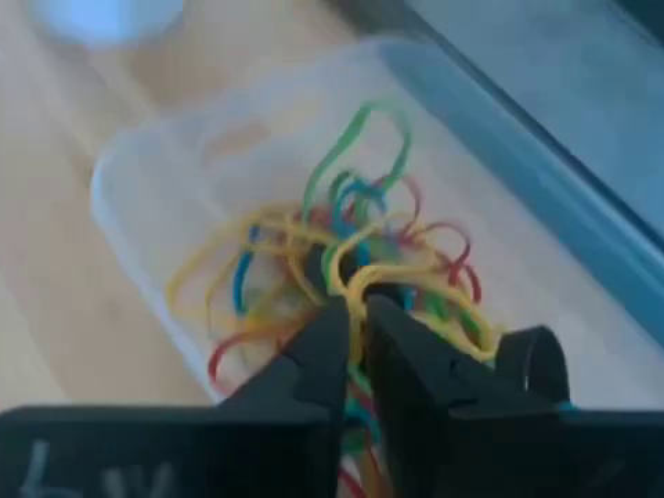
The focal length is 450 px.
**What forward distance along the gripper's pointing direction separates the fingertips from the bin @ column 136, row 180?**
0.113 metres

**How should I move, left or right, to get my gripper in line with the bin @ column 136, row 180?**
left

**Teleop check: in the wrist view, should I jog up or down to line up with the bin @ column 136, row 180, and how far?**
up 0.012 metres

